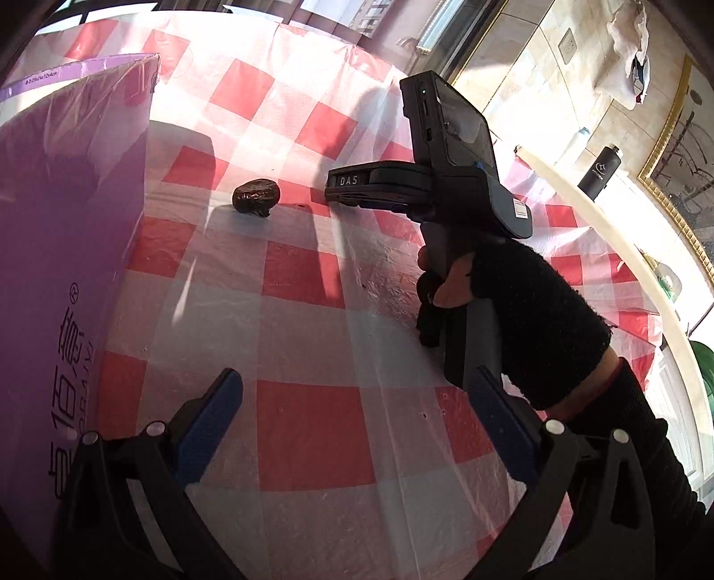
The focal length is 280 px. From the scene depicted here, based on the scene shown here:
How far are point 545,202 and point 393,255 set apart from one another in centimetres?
36.1

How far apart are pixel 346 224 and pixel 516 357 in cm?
19.1

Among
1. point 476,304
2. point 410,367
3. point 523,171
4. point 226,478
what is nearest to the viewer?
point 226,478

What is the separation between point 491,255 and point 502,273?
0.48 inches

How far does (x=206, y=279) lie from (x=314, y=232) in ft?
0.349

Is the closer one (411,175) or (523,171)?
(411,175)

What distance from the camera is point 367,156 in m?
0.306

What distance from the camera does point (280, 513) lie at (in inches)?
3.34

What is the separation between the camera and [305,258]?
20.0 cm

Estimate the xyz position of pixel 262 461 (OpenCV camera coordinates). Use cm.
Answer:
(-4.1, 7.3, 9.8)

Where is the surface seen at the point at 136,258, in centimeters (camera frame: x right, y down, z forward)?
(-13.8, -2.2, 13.1)

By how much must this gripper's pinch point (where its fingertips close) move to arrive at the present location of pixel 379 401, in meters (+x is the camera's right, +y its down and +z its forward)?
(0.013, 0.026, 0.016)

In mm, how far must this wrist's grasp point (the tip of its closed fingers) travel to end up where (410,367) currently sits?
58

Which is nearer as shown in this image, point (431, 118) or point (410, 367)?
point (431, 118)

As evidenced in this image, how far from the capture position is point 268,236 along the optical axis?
19.9 cm

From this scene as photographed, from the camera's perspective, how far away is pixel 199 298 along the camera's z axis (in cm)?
13.8

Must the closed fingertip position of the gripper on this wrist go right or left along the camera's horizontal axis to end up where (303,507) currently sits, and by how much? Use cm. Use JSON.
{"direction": "left", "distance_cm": 2.3}

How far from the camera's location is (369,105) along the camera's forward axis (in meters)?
0.260

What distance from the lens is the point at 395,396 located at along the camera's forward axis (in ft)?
0.500

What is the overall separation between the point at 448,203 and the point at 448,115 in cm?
6.4

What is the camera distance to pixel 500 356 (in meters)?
0.140

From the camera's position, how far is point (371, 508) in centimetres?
10.1

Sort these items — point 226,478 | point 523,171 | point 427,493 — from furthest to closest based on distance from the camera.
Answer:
point 523,171
point 427,493
point 226,478

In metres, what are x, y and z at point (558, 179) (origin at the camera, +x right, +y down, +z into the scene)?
(0.474, -0.269, 0.474)

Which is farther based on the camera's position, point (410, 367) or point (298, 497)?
point (410, 367)

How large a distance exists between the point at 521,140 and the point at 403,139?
478 mm

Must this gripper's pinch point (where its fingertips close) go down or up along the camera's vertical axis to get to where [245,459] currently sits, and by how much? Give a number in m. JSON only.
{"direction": "down", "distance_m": 0.036}
